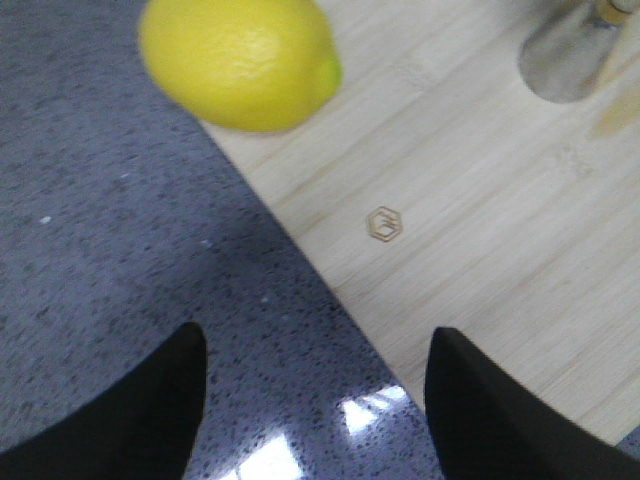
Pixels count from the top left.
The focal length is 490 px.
Prompt: In this picture, how far from the camera is the surface at (x=128, y=276)?
Response: approximately 25.0cm

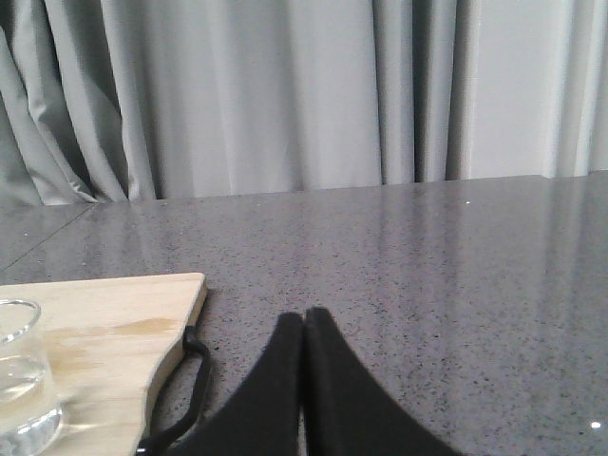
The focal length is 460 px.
Prompt: In this picture, how far from the camera is the surface at (x=299, y=268)?
Response: approximately 43.6cm

